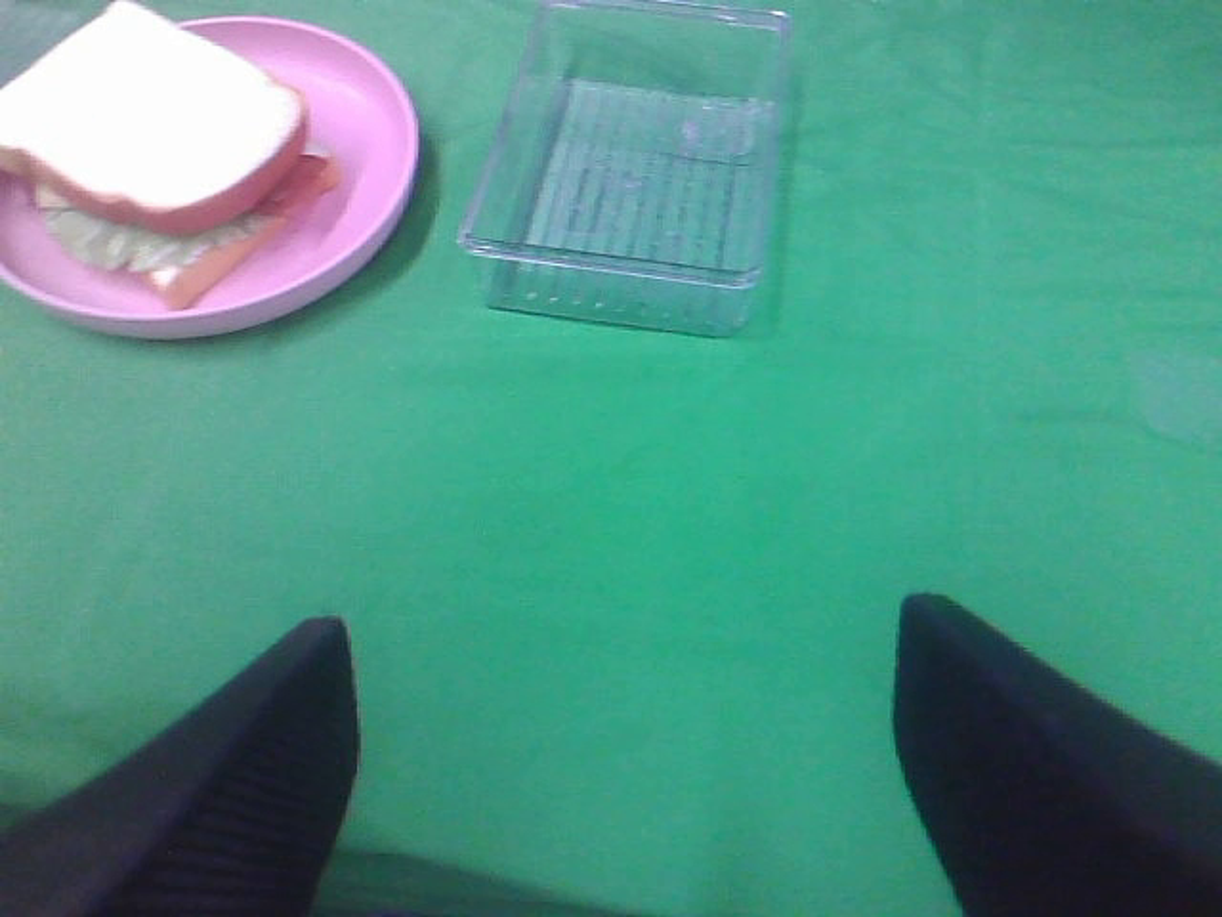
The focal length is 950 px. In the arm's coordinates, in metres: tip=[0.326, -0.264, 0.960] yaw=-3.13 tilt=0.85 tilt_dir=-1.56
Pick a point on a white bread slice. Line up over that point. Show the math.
White bread slice: at (138, 119)
Where the gripper would land: (590, 835)
Offset right in the image ≈ -0.209 m
Offset up in the image ≈ 0.302 m
Image right, in the arm's axes = (cos(yaw), sin(yaw)) = (cos(-3.13), sin(-3.13)) = (-1.000, -0.012)
Image up, in the arm's axes = (-sin(yaw), cos(yaw)) = (0.012, -1.000)
Move = offset right × image right + offset up × image up = -0.209 × (-1.000, -0.012) + 0.302 × (0.012, -1.000) = (0.213, -0.299) m
Target = tip + move = (0.326, -0.264) + (0.213, -0.299) = (0.539, -0.563) m
Length of the move = √(0.213² + (-0.299)²) = 0.367 m
Lined up already (within 0.02 m)? 0.367 ≥ 0.02, so no
